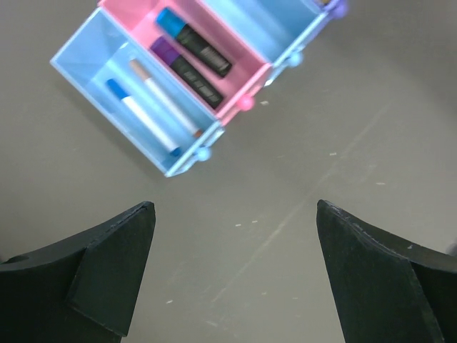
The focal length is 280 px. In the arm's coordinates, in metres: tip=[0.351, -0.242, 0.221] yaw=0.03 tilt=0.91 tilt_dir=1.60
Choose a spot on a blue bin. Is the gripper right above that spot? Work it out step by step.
Blue bin: at (97, 53)
Spot straight below the gripper: (236, 194)
Error right in the picture ≈ -0.158 m
Error up in the picture ≈ 0.162 m
Picture right, in the arm's axes = (cos(yaw), sin(yaw)) = (cos(0.03), sin(0.03)) = (1.000, 0.030)
Picture up, in the arm's axes = (-sin(yaw), cos(yaw)) = (-0.030, 1.000)
Move = error right × picture right + error up × picture up = -0.158 × (1.000, 0.030) + 0.162 × (-0.030, 1.000) = (-0.163, 0.157) m
Target = tip + move = (0.351, -0.242) + (-0.163, 0.157) = (0.188, -0.085) m
Length of the move = √((-0.163)² + 0.157²) = 0.226 m
Lined up (within 0.02 m)? 0.226 ≥ 0.02, so no
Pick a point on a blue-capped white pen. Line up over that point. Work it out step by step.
Blue-capped white pen: at (115, 87)
Spot straight below the gripper: (236, 194)
Error right in the picture ≈ -0.146 m
Error up in the picture ≈ 0.129 m
Picture right, in the arm's axes = (cos(yaw), sin(yaw)) = (cos(0.03), sin(0.03)) = (1.000, 0.030)
Picture up, in the arm's axes = (-sin(yaw), cos(yaw)) = (-0.030, 1.000)
Move = error right × picture right + error up × picture up = -0.146 × (1.000, 0.030) + 0.129 × (-0.030, 1.000) = (-0.150, 0.125) m
Target = tip + move = (0.351, -0.242) + (-0.150, 0.125) = (0.201, -0.117) m
Length of the move = √((-0.150)² + 0.125²) = 0.195 m
Lined up to begin with (within 0.02 m)? 0.195 ≥ 0.02, so no
